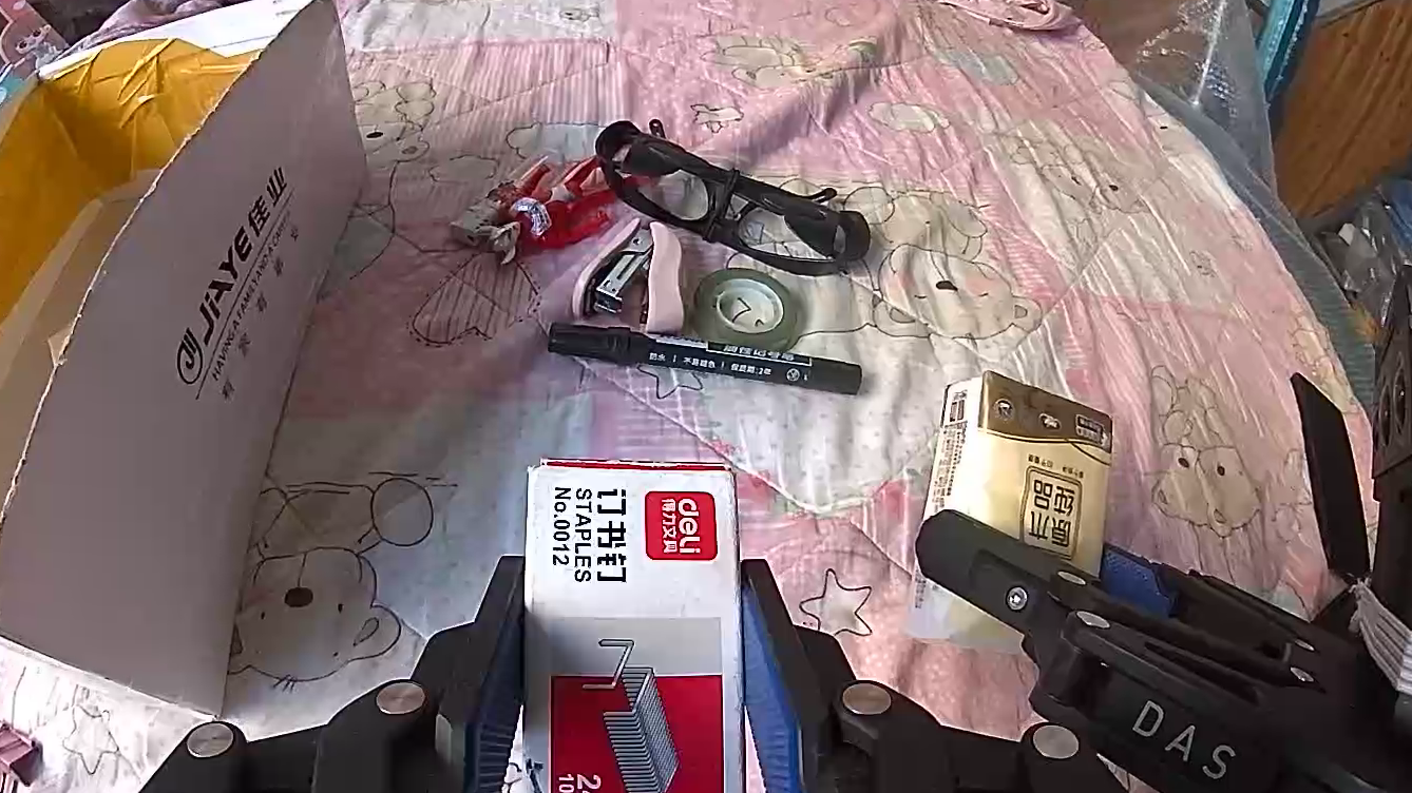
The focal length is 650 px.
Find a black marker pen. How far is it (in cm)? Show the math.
Pixel: (706, 360)
Opposite edges: (549, 336), (861, 382)
Span in pixels = sqrt((861 - 549)**2 + (382 - 336)**2) = 315 px
Actual span ~ 13.5 cm
Depth = focal length * actual span / span in pixels = 650 * 13.5 / 315 = 27.9 cm
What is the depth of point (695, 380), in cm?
27.4
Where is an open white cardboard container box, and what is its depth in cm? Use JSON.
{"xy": [209, 368], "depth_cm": 19.2}
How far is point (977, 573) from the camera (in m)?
0.138
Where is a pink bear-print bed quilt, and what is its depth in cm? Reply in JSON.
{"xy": [1000, 137], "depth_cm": 42.2}
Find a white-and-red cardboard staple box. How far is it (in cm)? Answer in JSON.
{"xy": [632, 642], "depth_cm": 10.3}
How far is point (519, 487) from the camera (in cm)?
24.0
